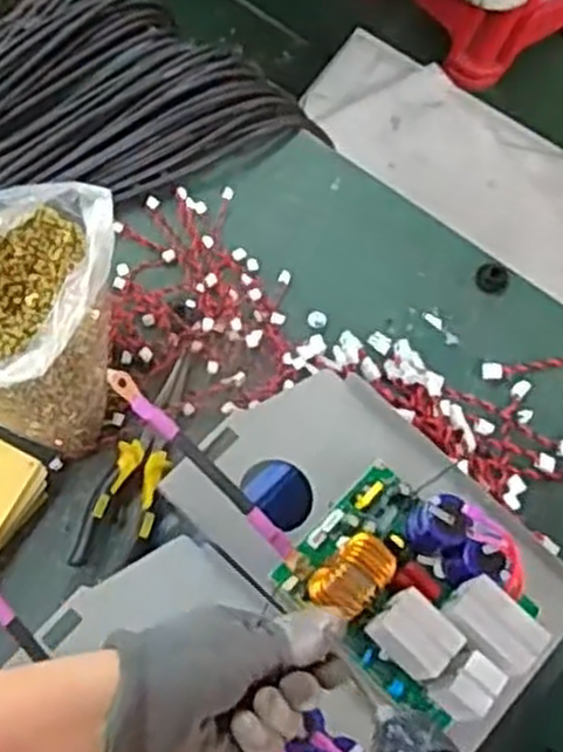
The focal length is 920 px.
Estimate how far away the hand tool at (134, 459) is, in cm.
75.2
